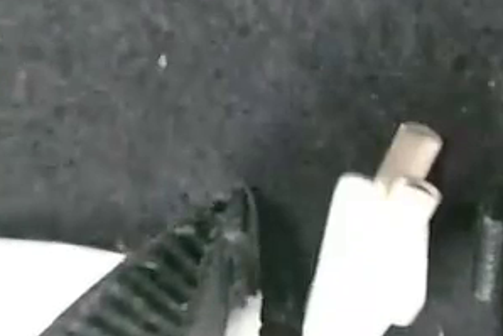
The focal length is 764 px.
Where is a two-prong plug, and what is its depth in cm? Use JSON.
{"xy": [365, 284], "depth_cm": 11.0}
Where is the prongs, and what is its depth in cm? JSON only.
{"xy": [407, 157], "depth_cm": 11.1}
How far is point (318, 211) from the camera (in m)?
0.118
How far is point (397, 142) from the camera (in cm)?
11.1
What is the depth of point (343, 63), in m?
0.108
